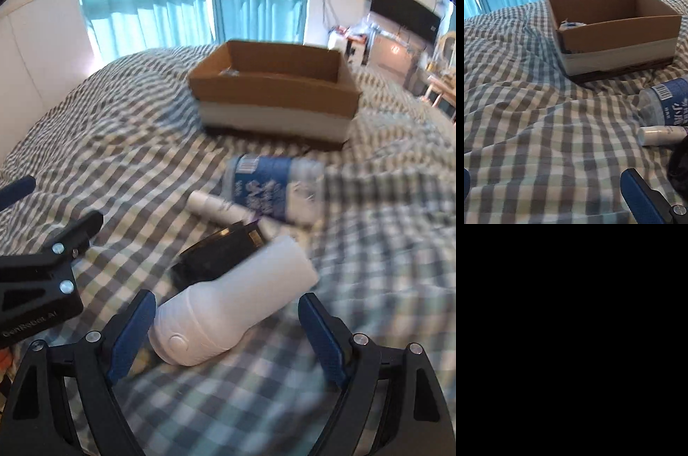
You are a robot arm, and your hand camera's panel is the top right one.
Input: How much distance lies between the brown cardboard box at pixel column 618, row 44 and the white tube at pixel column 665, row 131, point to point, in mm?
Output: 154 mm
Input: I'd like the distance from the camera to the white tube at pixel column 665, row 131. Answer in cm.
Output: 19 cm
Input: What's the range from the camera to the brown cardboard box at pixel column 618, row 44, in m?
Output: 0.28 m
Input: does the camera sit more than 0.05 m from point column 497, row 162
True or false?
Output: true
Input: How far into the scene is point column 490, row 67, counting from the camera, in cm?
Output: 26 cm
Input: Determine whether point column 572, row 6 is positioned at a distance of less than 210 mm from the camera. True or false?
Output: false
